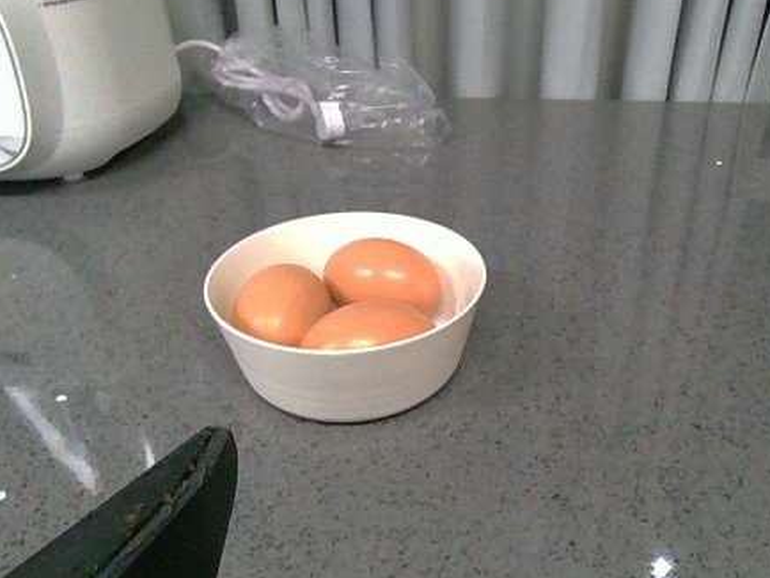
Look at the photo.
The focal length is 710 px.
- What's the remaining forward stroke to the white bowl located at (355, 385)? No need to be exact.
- Roughly 14 cm.
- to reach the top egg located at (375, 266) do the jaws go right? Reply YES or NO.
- NO
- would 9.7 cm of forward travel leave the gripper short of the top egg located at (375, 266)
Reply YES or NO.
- YES
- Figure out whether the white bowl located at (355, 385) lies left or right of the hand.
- Left, no doubt.
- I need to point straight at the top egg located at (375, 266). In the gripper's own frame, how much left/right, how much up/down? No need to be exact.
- In the gripper's frame, pointing the fingers straight at the top egg located at (375, 266) calls for a shift of 5 cm to the left and 9 cm down.
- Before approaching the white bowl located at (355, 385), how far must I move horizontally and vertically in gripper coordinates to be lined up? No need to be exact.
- The gripper should go 5 cm to the left and 10 cm down.
